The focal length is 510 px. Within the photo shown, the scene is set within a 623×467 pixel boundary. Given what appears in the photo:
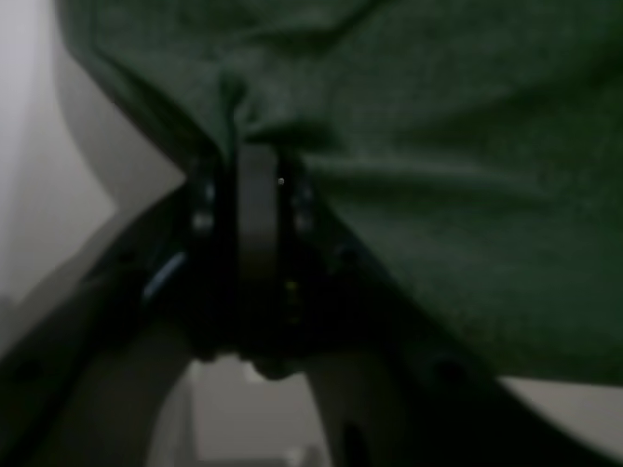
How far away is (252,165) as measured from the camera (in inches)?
4.02

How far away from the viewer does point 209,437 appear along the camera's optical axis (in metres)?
0.160

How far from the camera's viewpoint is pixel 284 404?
0.163m

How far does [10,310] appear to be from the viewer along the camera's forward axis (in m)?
0.153

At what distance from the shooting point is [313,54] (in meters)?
0.132

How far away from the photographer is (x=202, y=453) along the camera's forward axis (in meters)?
0.160

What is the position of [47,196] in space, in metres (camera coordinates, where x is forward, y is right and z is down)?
(0.154, -0.086, -0.012)

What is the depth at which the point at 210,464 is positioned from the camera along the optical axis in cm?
16.0

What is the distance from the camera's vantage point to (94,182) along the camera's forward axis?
15.5 cm

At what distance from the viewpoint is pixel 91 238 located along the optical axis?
155mm
